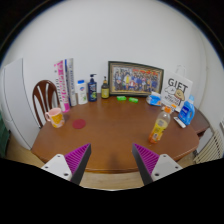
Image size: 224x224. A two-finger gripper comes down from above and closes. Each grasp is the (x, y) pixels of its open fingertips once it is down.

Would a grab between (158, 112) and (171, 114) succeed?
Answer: Yes

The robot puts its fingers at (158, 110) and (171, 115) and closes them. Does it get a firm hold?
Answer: Yes

